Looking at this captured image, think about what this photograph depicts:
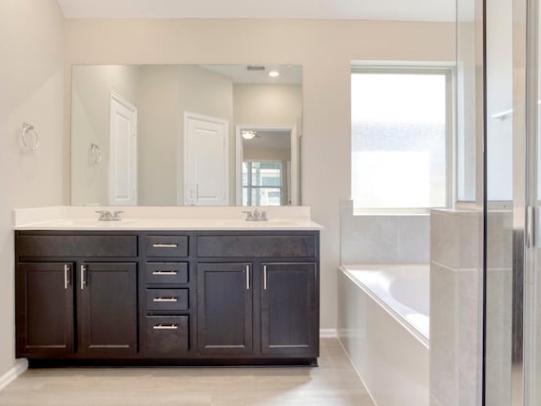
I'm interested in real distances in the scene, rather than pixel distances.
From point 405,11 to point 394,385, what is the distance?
8.35 feet

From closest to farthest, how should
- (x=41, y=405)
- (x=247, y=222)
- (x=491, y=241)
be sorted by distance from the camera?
1. (x=491, y=241)
2. (x=41, y=405)
3. (x=247, y=222)

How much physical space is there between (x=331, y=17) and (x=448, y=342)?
8.16 feet

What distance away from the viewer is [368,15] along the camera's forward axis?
279cm

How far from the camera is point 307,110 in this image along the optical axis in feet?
9.26

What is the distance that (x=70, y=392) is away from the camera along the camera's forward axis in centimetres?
201

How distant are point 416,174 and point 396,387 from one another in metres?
1.86

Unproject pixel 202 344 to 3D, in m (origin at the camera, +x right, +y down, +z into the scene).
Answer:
(-0.42, 0.86, 2.22)

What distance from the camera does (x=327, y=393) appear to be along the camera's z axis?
79.2 inches

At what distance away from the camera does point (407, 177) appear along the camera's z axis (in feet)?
10.00

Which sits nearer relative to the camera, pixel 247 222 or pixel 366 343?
pixel 366 343

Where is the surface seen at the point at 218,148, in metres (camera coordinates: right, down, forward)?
(-0.40, -0.42, 2.81)

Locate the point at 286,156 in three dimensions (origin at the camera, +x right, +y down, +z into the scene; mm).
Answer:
(123, -357, 2820)

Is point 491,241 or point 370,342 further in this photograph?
point 370,342

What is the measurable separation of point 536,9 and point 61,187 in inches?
114

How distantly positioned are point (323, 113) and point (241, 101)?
64 cm

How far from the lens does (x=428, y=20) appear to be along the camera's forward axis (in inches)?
111

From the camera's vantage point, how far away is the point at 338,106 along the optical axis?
2.83 m

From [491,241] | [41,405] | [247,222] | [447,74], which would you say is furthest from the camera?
[447,74]

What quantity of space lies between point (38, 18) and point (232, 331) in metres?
2.41

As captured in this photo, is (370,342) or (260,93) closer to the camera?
(370,342)

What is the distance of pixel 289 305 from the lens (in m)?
2.25

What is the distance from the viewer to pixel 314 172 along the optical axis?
2833mm
